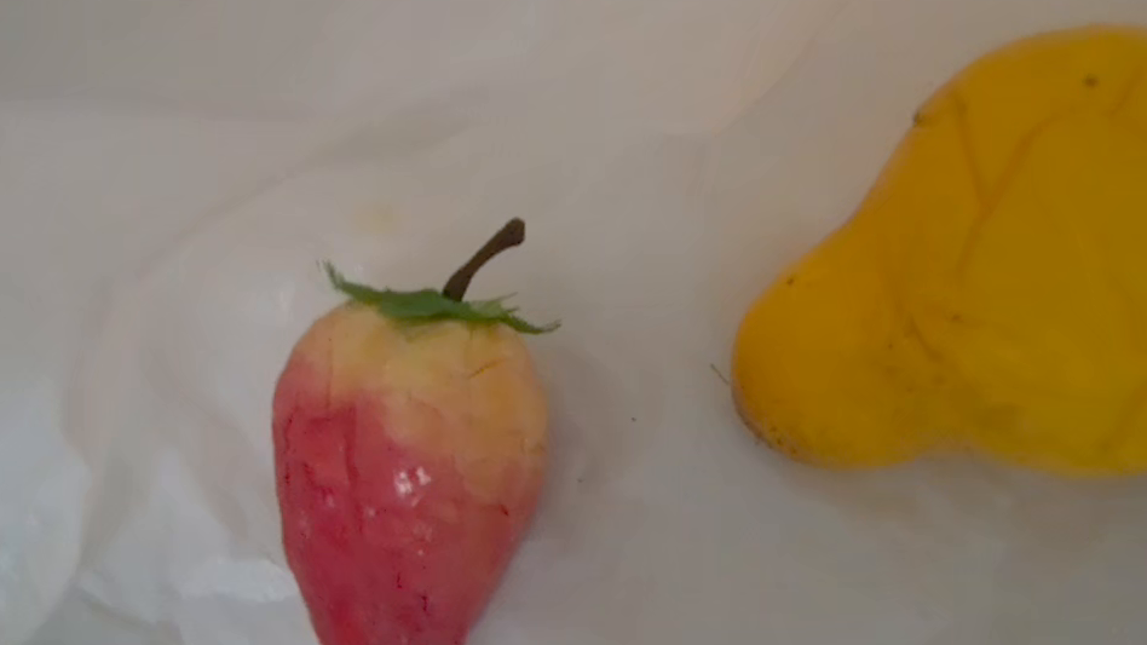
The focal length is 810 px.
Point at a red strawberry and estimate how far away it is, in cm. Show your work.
Pixel: (410, 395)
Edges: (274, 446), (545, 452)
Size in pixels = √((545 - 274)² + (452 - 446)²) = 271 px
True size ≈ 4.9 cm
Depth = focal length × true size / size in pixels = 810 × 4.9 / 271 = 14.6 cm
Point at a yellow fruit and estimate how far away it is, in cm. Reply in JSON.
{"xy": [1064, 299], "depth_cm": 10.8}
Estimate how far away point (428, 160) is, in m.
0.210
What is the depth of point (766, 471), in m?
0.164
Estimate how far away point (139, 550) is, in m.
0.202
